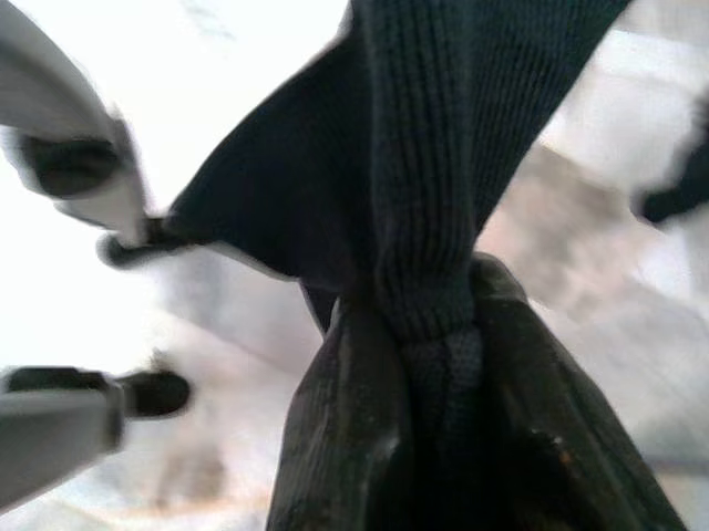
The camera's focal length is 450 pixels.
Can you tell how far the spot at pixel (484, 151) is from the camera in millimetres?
70 mm
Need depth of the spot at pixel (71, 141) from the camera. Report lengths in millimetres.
374 mm
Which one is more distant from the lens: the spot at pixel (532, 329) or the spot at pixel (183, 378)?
The spot at pixel (183, 378)
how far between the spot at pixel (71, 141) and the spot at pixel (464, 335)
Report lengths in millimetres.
415 mm
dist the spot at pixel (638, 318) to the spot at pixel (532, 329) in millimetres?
1008 mm
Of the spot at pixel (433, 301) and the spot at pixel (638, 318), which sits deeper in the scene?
The spot at pixel (638, 318)
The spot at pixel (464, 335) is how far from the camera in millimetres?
64 mm
